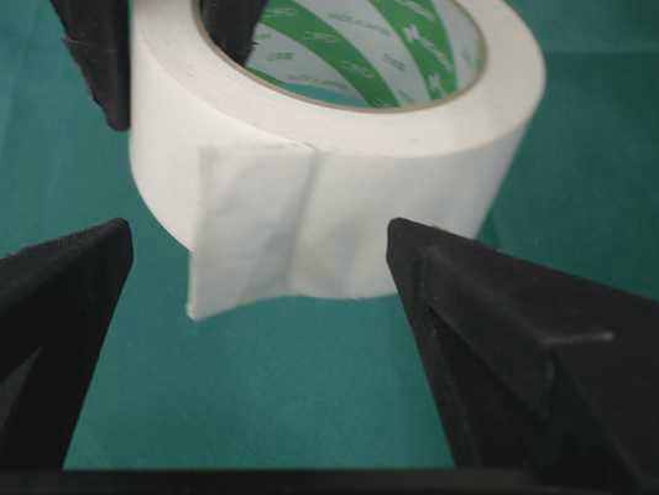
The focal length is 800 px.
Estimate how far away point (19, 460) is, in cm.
11.4
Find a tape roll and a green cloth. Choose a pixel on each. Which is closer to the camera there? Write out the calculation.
Tape roll: pixel (307, 194), depth ≈ 17.5 cm
Green cloth: pixel (1, 160), depth ≈ 40.4 cm
Comparison: 17.5 < 40.4
Closer: tape roll
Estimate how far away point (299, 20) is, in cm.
24.6
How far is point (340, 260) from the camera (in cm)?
19.1
